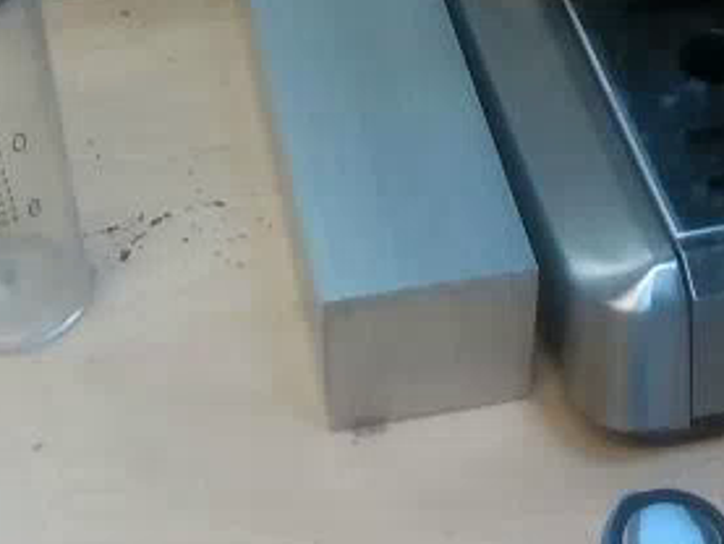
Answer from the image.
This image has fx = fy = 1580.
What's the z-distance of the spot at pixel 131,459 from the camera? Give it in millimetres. around 390 mm
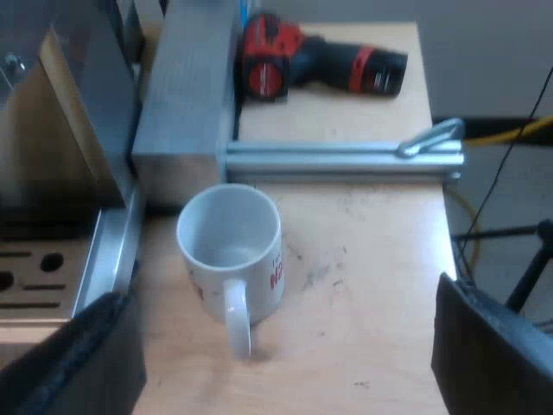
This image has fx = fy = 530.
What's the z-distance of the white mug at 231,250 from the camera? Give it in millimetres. around 478 mm
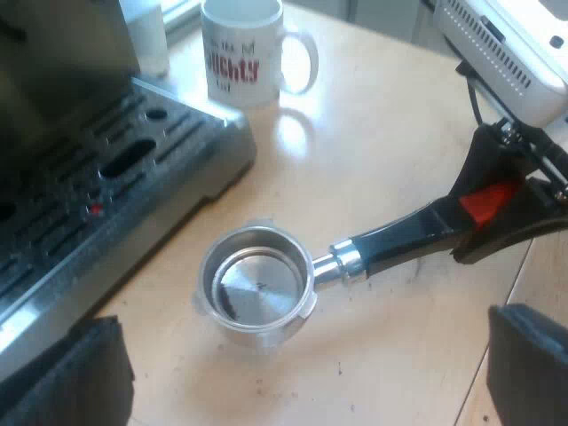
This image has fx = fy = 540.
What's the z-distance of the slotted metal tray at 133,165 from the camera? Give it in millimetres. around 433 mm
